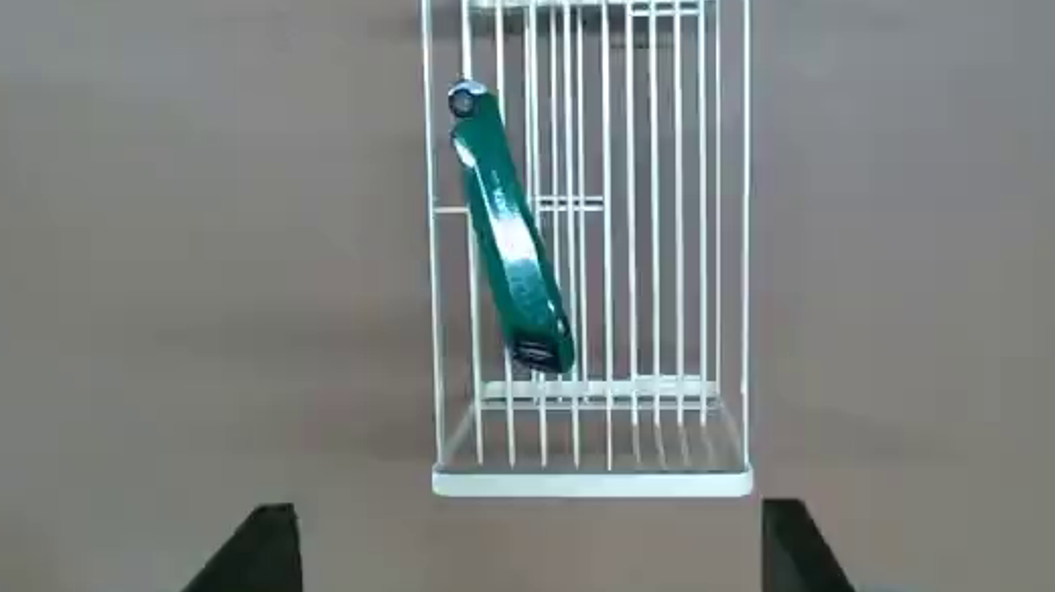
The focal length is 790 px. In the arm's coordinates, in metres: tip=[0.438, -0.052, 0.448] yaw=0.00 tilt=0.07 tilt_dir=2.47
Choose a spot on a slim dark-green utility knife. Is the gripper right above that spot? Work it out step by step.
Slim dark-green utility knife: pixel (522, 278)
Where the gripper would land: (600, 269)
Offset right in the image ≈ -0.038 m
Offset up in the image ≈ 0.010 m
Image right, in the arm's axes = (cos(yaw), sin(yaw)) = (cos(0.00), sin(0.00)) = (1.000, 0.000)
Image up, in the arm's axes = (-sin(yaw), cos(yaw)) = (0.000, 1.000)
Move = offset right · image right + offset up · image up = -0.038 · (1.000, 0.000) + 0.010 · (0.000, 1.000) = (-0.038, 0.010) m
Target = tip + move = (0.438, -0.052) + (-0.038, 0.010) = (0.400, -0.042) m
Length of the move = √((-0.038)² + 0.010²) = 0.039 m
Lined up (within 0.02 m)? 0.039 ≥ 0.02, so no
